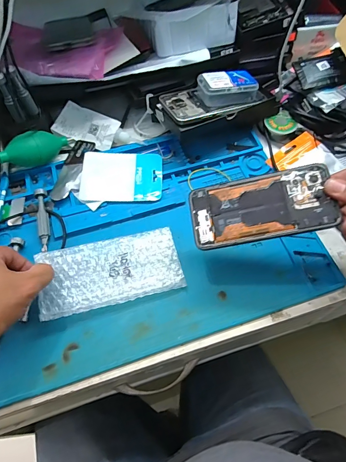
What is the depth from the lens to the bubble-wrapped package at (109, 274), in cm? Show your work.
Opposite edges: (38, 296), (180, 261)
Physical size parallel to the image plane ≈ 18.2 cm
Size in pixels = √((180 − 38)² + (296 − 261)²) = 146 px
Focal length ≈ 320 px
Distance from the camera = focal length × physical size / size in pixels = 320 × 18.2 / 146 = 39.9 cm
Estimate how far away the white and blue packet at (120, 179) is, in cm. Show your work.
Opposite edges: (80, 177), (162, 177)
Physical size parallel to the image plane ≈ 12.4 cm
Size in pixels = 162 − 80 = 82 px
Distance from the camera = focal length × physical size / size in pixels = 320 × 12.4 / 82 = 48.4 cm
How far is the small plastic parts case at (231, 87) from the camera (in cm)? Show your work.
Opposite edges: (196, 92), (258, 85)
Physical size parallel to the image plane ≈ 9.7 cm
Size in pixels = √((258 − 196)² + (92 − 85)²) = 62 px
Distance from the camera = focal length × physical size / size in pixels = 320 × 9.7 / 62 = 50.1 cm
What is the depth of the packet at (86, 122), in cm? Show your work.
Opposite edges: (58, 116), (113, 138)
Physical size parallel to the image plane ≈ 9.8 cm
Size in pixels = √((113 − 58)² + (138 − 116)²) = 59 px
Distance from the camera = focal length × physical size / size in pixels = 320 × 9.8 / 59 = 53.2 cm
